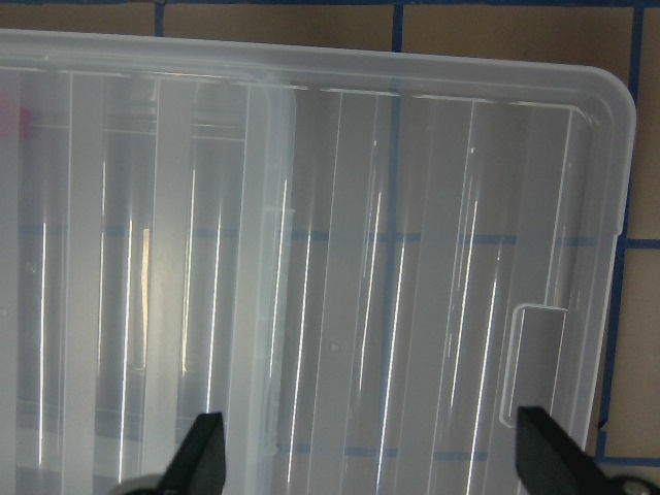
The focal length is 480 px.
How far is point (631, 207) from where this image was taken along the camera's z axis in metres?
0.489

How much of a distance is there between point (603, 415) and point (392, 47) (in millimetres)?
445

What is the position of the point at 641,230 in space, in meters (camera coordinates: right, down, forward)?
(0.318, -0.018, 0.491)

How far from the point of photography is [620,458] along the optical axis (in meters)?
0.516

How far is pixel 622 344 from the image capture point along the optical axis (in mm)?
503

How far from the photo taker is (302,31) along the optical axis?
1.581 ft

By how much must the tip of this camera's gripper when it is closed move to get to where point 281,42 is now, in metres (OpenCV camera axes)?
(-0.063, -0.264, 0.324)

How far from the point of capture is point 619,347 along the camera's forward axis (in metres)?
0.504

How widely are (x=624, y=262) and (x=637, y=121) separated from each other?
0.143 m

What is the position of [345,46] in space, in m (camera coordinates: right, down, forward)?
(0.014, -0.202, 0.483)

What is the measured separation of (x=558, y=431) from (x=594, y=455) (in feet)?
1.593

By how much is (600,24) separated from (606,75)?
24.0 cm

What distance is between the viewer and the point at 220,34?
1.593ft

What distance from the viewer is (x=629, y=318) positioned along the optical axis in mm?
500

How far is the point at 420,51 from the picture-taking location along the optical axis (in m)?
0.480

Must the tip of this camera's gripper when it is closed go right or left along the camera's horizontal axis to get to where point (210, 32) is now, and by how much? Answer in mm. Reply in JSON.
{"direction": "left", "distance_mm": 135}

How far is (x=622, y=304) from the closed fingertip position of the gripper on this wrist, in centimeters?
44.7

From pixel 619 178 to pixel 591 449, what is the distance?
0.346 m

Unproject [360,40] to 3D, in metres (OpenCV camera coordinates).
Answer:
(0.028, -0.208, 0.481)

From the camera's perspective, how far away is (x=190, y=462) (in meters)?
0.117

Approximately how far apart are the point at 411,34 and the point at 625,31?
21.0cm
